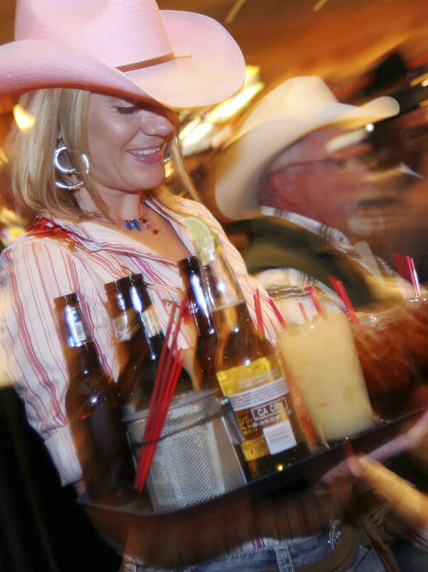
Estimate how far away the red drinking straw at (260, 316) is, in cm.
93.5
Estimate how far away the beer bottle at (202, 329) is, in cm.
86.6
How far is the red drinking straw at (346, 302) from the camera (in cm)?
89.9
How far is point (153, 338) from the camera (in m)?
0.834
